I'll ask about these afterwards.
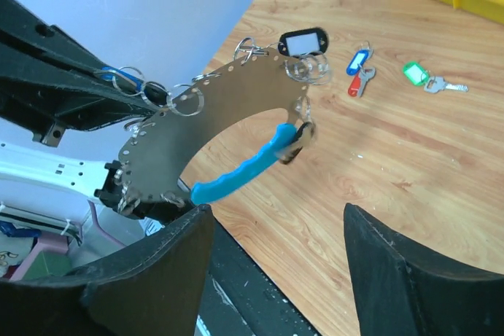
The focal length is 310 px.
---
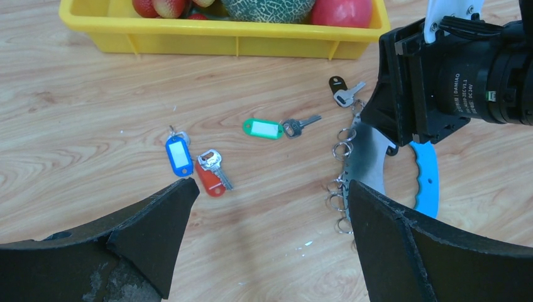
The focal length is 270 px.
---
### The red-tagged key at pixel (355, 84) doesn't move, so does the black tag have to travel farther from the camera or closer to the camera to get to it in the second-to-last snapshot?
farther

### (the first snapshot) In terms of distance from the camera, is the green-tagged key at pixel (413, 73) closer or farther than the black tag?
farther

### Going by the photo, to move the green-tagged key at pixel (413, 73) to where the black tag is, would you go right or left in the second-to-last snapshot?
left

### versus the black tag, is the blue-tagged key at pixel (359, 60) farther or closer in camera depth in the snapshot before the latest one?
farther

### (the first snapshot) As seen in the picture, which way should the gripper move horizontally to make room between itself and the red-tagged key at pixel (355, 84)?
left

